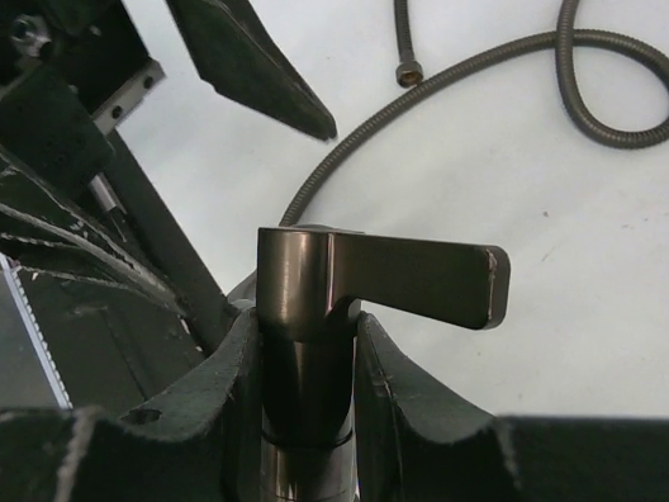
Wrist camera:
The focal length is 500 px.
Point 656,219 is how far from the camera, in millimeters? 384 mm.
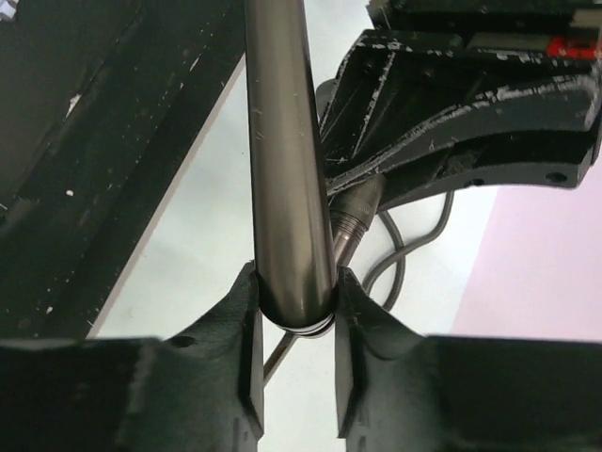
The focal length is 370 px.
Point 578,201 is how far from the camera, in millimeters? 757 mm.
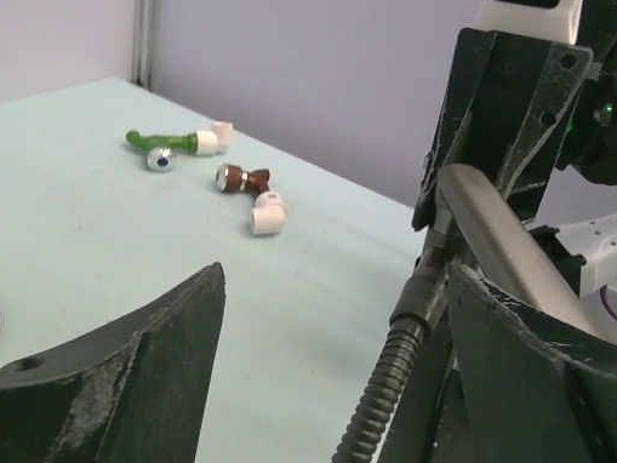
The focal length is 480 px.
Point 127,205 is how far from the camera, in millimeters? 605 mm.
